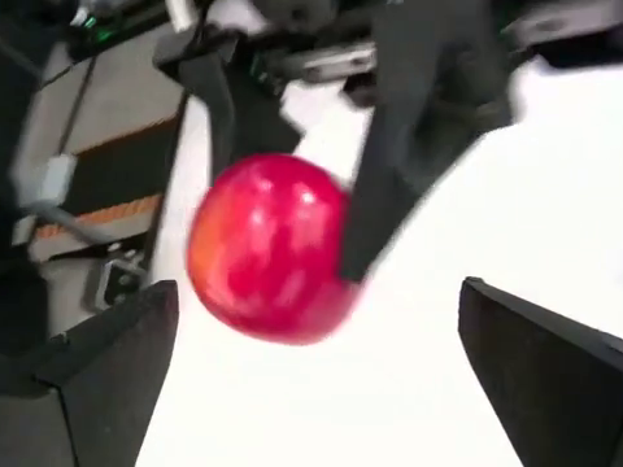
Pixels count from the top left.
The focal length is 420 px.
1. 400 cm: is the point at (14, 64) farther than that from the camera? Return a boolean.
False
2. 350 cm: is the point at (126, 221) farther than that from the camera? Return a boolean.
False
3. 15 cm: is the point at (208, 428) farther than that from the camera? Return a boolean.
True
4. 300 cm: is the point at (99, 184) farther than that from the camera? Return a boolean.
False
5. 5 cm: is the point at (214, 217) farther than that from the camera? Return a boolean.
True
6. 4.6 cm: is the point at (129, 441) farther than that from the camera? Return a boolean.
True
